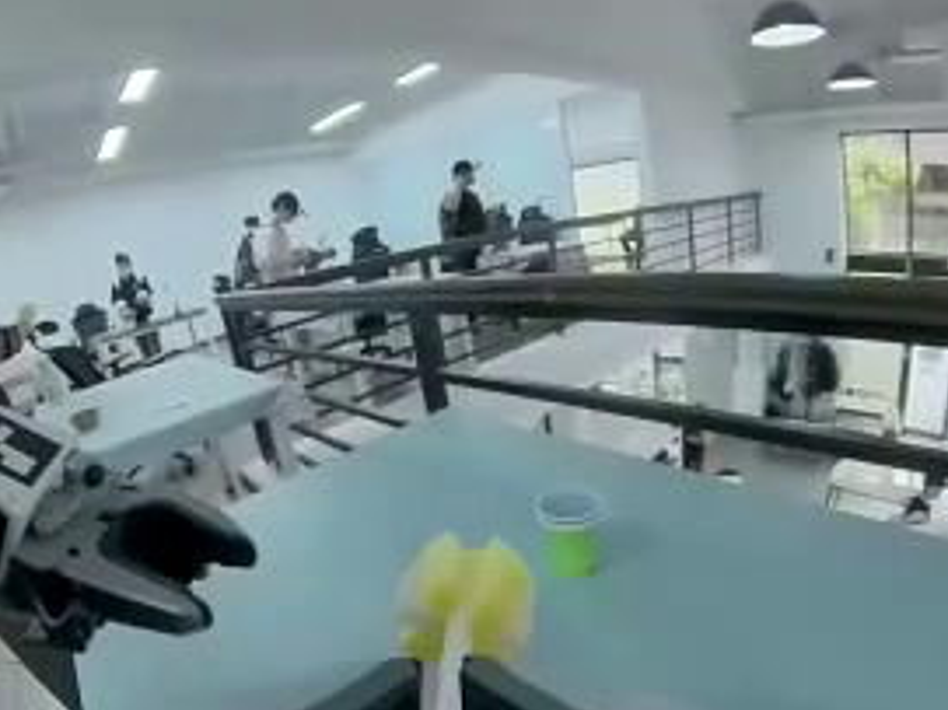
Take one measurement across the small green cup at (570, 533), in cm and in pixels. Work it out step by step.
True span ≈ 9.7 cm
Edge pixels: (570, 487), (570, 575)
Apparent span = 575 − 487 = 88 px
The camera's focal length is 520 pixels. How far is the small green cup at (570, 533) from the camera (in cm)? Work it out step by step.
Depth = focal length × true span / apparent span = 520 × 9.7 / 88 = 57.3 cm
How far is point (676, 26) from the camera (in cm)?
442.4
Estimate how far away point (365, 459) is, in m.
0.946
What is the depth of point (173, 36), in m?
2.009
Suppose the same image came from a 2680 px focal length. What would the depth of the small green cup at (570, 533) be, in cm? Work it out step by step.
Depth = focal length × true span / apparent span = 2680 × 9.7 / 88 = 295.4 cm
